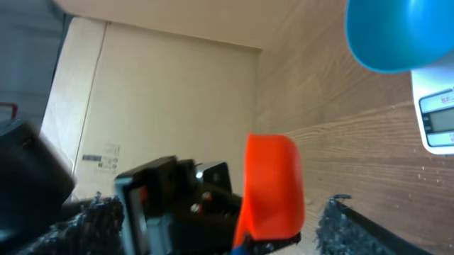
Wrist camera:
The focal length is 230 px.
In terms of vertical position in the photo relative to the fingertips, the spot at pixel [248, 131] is further up.
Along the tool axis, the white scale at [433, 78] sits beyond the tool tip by 175 mm.
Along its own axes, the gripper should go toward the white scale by 222 mm to the right and 16 mm up.
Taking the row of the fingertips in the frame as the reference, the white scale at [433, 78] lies above it.
